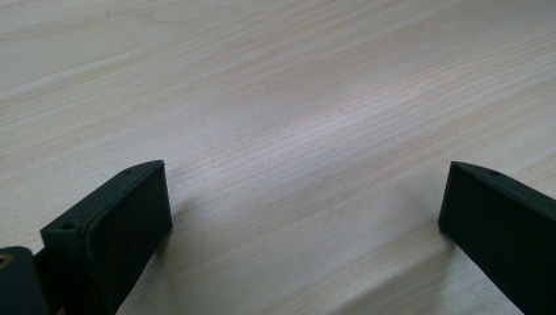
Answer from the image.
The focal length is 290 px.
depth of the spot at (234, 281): 4 inches
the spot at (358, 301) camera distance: 4 inches
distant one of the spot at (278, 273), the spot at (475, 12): the spot at (475, 12)
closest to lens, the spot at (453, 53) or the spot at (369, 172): the spot at (369, 172)
